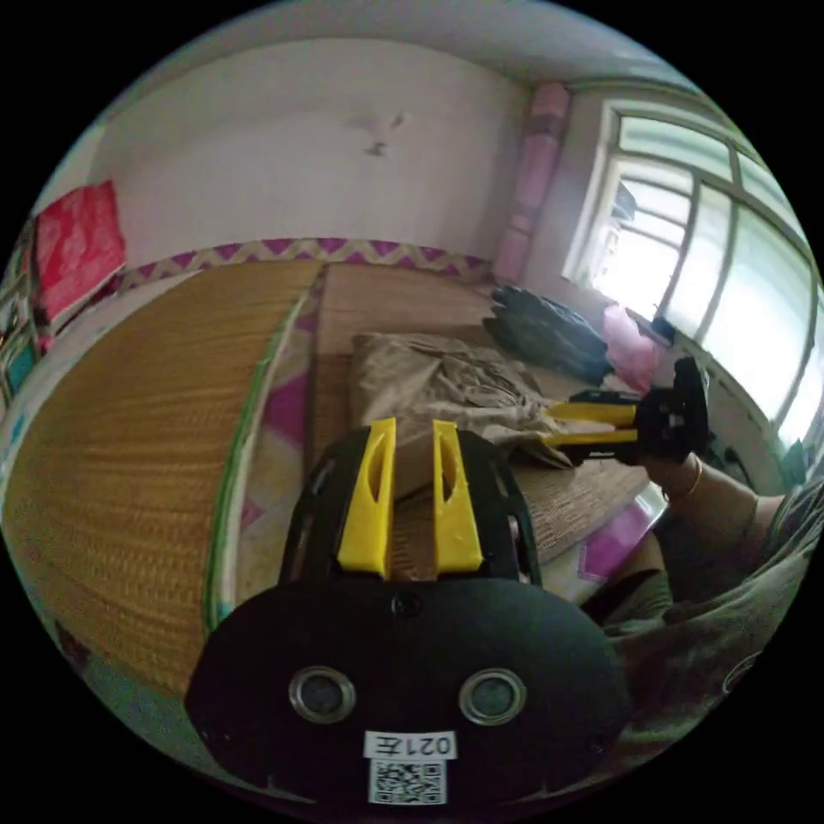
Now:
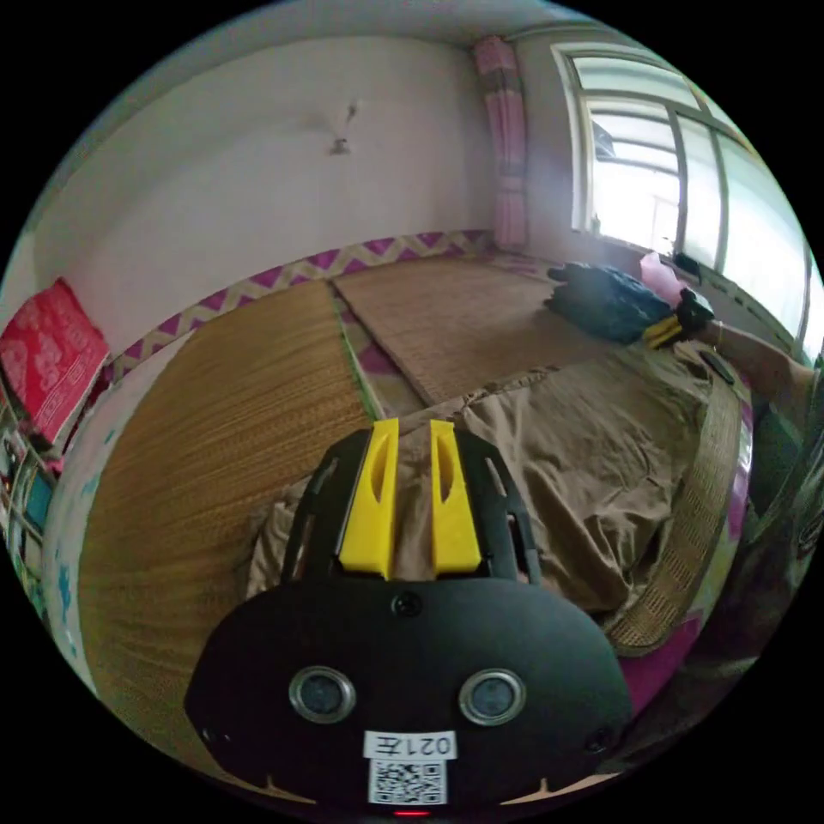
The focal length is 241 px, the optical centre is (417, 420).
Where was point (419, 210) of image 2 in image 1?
[429, 225]
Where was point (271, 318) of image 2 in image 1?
[263, 278]
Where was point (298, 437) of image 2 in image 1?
[228, 351]
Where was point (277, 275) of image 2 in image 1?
[287, 246]
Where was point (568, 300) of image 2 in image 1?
[504, 322]
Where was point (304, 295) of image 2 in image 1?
[297, 268]
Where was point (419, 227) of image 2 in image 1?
[424, 240]
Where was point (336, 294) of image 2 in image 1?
[321, 274]
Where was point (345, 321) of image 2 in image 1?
[309, 294]
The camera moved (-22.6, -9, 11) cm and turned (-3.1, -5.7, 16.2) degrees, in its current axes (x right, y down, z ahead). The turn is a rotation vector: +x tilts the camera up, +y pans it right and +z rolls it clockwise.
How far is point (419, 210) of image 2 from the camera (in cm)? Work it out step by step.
In image 1: (429, 225)
Lens distortion: too large to triangulate
Depth by eye ≈ 141.0 cm
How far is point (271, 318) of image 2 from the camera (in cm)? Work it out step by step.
In image 1: (263, 278)
Lens distortion: too large to triangulate
Depth by eye ≈ 87.7 cm
